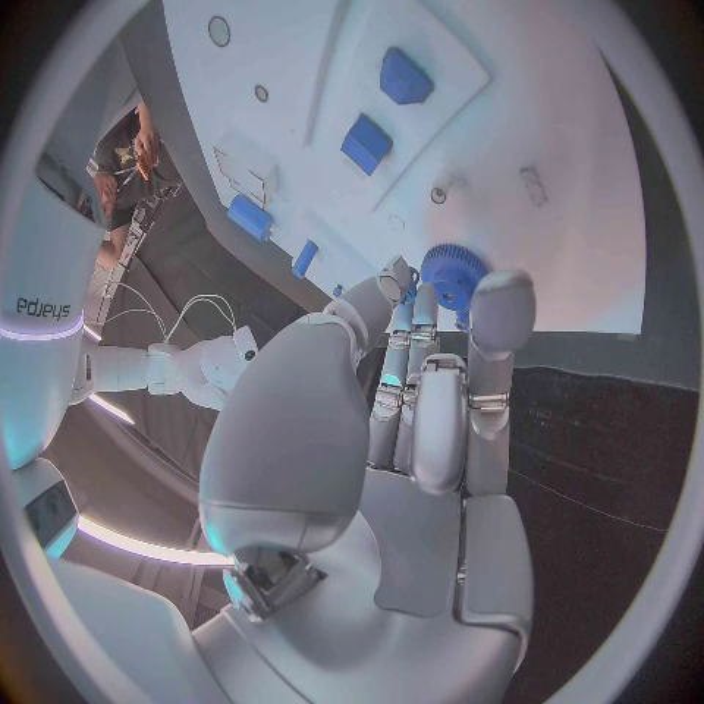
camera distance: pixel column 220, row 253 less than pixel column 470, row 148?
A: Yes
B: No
B
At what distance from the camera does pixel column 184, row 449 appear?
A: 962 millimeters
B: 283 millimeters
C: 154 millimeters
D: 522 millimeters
A
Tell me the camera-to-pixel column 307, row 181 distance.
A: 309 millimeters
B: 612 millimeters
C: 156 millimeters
C
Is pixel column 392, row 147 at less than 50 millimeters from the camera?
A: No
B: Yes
A
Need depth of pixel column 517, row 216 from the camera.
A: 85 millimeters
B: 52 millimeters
A
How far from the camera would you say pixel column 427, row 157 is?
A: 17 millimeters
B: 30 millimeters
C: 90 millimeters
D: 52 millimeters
C
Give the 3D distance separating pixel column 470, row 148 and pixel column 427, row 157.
26 millimeters
